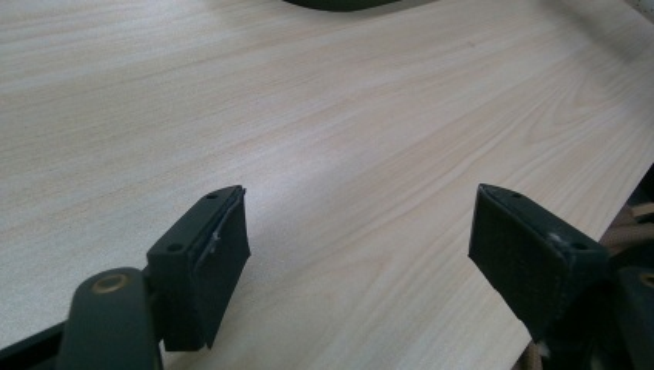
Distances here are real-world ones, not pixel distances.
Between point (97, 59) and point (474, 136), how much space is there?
0.20 metres

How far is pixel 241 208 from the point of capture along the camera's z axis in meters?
0.09

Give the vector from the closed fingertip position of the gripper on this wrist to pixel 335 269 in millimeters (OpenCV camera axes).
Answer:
(-6, 27, 24)

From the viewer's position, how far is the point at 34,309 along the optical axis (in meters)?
0.10

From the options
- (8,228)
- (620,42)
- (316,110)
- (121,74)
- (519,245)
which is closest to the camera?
(519,245)

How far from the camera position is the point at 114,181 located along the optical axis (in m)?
0.12

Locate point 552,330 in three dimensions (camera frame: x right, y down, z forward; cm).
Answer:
(4.7, 3.0, 6.9)

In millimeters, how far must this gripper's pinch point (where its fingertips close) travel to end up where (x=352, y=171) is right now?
48

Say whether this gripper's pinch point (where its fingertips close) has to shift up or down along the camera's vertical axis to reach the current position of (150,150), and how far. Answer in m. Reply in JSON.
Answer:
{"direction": "up", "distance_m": 0.021}

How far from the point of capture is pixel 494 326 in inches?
5.97

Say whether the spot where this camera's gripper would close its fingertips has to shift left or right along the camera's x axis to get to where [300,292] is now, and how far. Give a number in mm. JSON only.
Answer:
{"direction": "left", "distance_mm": 20}

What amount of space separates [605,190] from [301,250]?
21.9cm

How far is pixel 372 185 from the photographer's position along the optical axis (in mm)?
160

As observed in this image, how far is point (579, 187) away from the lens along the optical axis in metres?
0.22

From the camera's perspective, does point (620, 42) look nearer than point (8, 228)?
No

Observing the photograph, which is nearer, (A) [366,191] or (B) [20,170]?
(B) [20,170]

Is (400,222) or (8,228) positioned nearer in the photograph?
(8,228)

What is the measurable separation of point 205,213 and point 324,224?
0.07 metres

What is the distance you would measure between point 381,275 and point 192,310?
93 mm

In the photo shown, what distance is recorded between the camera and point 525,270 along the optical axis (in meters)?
0.08

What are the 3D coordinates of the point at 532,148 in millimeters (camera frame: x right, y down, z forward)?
(134, -24, 216)

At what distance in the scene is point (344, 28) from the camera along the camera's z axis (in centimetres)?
20.0

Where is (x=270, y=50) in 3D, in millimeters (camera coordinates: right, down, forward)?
(-29, -70, 173)

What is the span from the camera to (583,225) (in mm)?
202

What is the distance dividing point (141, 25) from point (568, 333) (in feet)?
0.62

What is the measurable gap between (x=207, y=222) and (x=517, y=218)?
0.237ft

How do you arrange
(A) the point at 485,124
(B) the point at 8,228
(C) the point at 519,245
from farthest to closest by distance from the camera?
1. (A) the point at 485,124
2. (B) the point at 8,228
3. (C) the point at 519,245
